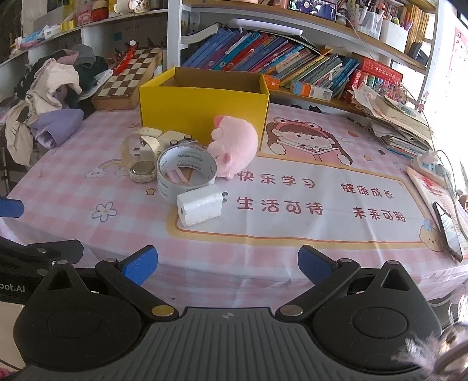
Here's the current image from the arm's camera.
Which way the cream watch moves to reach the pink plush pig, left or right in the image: right.
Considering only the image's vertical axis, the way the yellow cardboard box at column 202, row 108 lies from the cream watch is up.
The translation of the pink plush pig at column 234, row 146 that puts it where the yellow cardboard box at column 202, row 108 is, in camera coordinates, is 5.4 cm to the left, 8.0 cm up and 4.3 cm forward.
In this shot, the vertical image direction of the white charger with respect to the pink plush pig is down.
